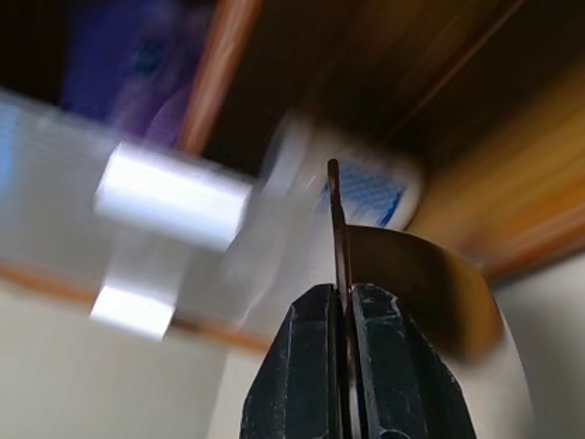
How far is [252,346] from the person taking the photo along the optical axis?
416 mm

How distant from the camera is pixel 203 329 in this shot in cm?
40.8

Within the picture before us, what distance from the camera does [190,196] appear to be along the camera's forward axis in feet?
0.80

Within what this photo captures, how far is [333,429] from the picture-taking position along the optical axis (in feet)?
0.23

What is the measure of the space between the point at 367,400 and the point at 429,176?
0.27 meters

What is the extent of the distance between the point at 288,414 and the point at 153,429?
84.0 centimetres

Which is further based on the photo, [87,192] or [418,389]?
[87,192]

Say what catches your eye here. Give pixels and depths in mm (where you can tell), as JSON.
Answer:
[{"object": "purple box", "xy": [139, 52]}, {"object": "white bottle", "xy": [364, 186], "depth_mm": 311}]

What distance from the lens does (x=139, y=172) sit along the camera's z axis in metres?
0.24

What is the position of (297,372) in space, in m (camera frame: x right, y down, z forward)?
(0.001, 0.022, 0.079)

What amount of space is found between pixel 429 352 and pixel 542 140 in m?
0.18

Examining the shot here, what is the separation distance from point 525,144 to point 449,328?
144 mm

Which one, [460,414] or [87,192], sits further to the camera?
[87,192]

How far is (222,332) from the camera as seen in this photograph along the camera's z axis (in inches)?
15.88

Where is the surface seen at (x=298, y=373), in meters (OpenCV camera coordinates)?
(0.001, 0.022, 0.079)

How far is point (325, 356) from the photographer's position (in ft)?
0.27

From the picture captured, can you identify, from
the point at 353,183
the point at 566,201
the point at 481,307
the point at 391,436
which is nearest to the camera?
the point at 391,436

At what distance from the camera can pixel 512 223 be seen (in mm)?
237
